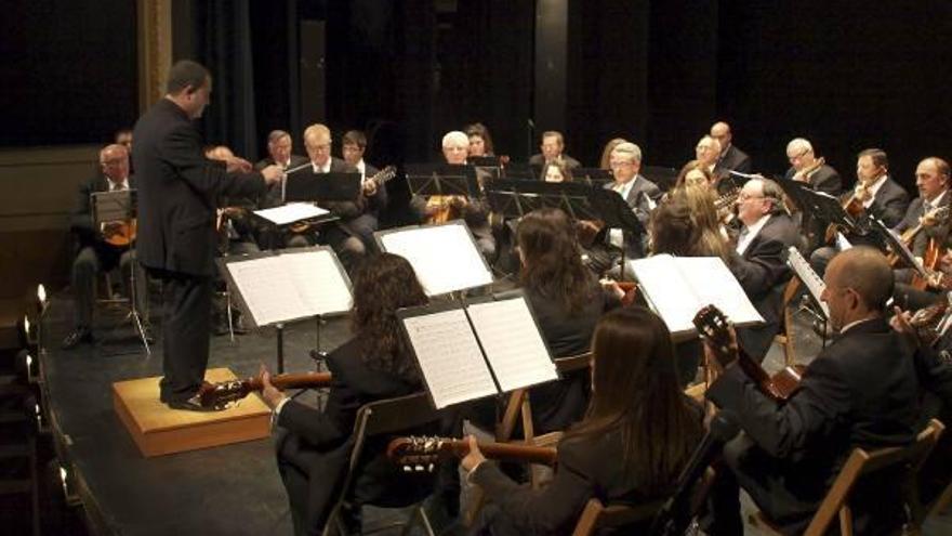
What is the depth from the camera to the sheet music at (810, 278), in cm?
490.6
